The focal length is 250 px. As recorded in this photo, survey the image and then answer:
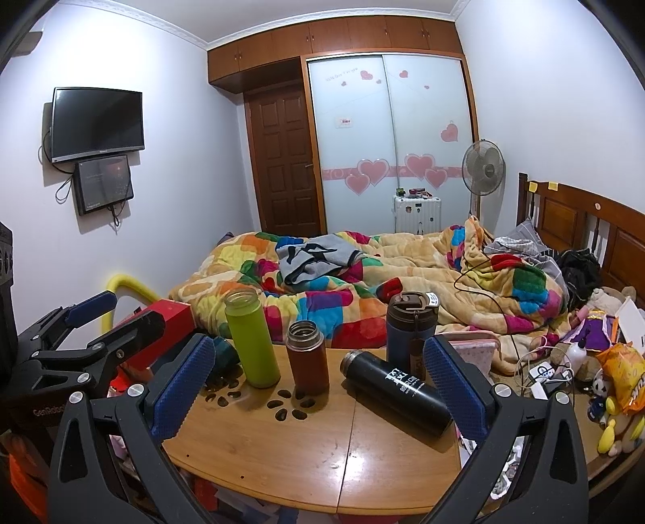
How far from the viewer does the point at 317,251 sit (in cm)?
101.4

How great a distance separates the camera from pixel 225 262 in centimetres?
114.2

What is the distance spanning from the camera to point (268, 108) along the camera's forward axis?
2.482 metres

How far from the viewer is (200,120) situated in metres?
1.869

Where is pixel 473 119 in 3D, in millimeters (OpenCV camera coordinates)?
(1425, -1350, 1637)

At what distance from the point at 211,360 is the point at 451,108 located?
8.188 feet

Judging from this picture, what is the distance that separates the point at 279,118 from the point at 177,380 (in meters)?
3.052

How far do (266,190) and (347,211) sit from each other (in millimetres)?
1175

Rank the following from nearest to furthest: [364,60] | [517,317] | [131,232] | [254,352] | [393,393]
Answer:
1. [393,393]
2. [254,352]
3. [517,317]
4. [131,232]
5. [364,60]

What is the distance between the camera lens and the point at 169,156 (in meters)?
1.547

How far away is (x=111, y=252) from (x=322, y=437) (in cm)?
147.5

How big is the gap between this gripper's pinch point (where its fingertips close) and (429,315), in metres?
0.259

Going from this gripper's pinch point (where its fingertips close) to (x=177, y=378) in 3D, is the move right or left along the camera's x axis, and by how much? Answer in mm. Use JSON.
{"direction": "left", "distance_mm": 54}

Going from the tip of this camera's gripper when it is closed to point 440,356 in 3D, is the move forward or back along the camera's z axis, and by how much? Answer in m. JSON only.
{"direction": "back", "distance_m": 0.032}

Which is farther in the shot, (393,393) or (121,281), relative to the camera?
(121,281)

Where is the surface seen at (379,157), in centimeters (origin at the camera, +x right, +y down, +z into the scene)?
(56.1, -98.3, 202.2)

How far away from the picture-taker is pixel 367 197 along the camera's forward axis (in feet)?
7.205

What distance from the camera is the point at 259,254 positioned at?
1222 mm

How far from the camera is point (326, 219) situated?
2354mm

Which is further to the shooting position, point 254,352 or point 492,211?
point 492,211

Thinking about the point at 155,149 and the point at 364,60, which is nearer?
the point at 155,149

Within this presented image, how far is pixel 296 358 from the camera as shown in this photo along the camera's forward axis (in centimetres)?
35.6

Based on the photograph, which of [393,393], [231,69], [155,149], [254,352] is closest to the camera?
[393,393]

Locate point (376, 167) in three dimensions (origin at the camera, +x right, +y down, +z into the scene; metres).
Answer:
(0.536, -0.903, 2.066)

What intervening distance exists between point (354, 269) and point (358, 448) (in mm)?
704

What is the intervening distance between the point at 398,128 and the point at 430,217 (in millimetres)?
879

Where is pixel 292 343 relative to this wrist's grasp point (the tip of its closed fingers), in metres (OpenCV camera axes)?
(-0.038, 0.074, 0.226)
